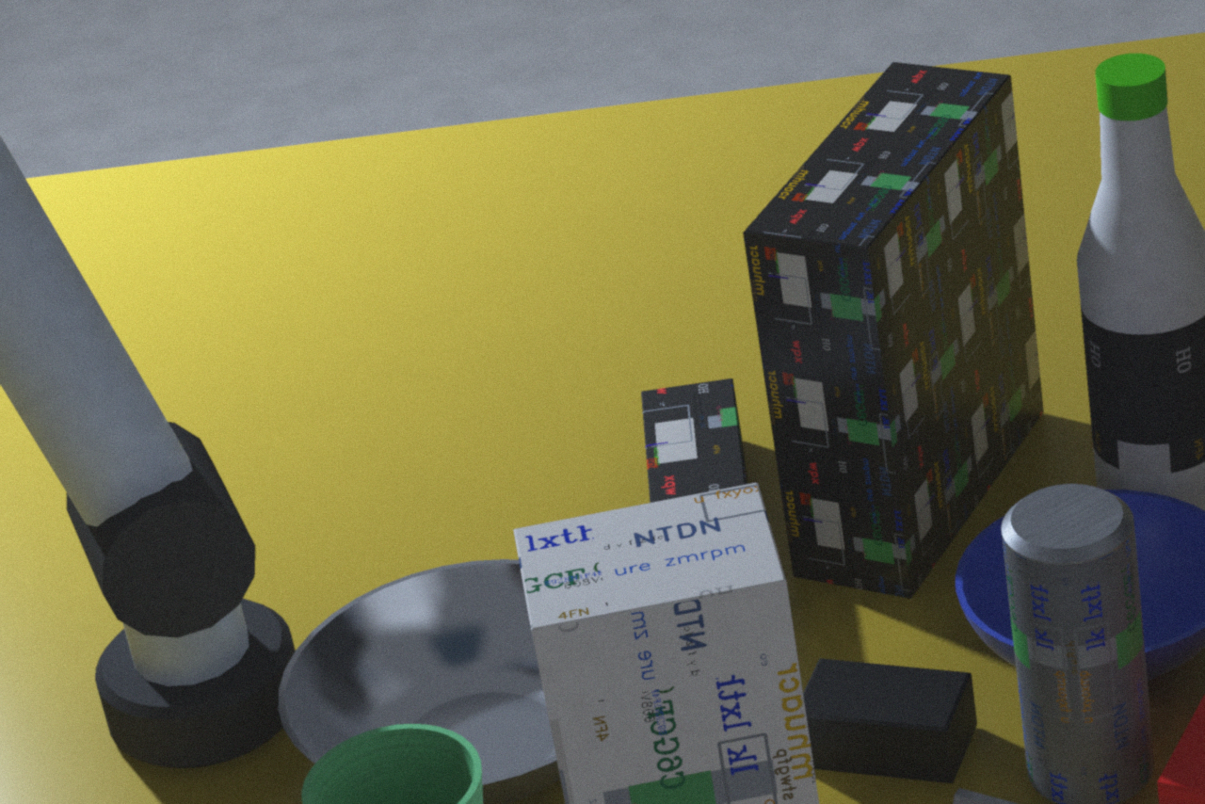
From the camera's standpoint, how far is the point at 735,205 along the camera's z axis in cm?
195.3

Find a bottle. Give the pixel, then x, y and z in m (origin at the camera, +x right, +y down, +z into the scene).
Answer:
[1143, 296], at (0.237, -0.046, 1.559)

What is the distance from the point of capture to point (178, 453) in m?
1.551

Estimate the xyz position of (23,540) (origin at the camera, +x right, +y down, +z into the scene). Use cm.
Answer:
(-28.9, 6.9, 177.6)

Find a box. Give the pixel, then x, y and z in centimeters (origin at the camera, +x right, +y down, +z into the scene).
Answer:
(896, 326), at (12.9, -3.3, 156.4)

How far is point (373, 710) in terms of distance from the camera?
5.238 ft

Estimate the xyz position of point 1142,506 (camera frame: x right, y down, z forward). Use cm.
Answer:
(24.3, 4.7, 159.9)

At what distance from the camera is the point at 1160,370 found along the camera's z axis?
62.16 inches

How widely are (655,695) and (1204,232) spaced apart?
362 millimetres

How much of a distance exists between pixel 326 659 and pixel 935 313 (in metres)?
0.314

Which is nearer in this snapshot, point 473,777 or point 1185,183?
point 473,777

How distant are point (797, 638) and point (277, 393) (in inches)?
14.73

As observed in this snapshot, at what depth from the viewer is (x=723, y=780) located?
55.57 inches

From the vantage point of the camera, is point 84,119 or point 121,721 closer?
point 121,721

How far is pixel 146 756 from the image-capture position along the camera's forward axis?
5.240 ft

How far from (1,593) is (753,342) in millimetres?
402

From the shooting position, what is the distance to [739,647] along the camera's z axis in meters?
1.378

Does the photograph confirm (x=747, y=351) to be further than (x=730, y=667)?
Yes

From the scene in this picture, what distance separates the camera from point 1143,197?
154.7 centimetres
